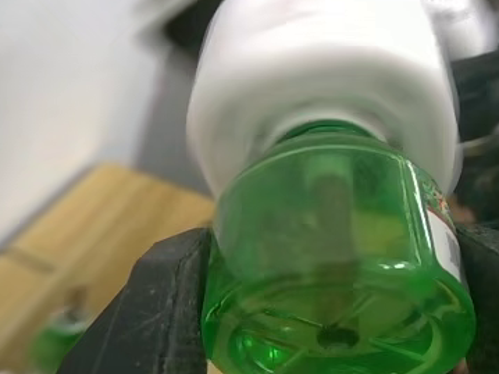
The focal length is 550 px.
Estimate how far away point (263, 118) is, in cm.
10.0
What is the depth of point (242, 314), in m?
0.079
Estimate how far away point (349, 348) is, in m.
0.085
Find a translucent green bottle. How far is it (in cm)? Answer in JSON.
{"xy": [337, 302], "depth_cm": 7.7}
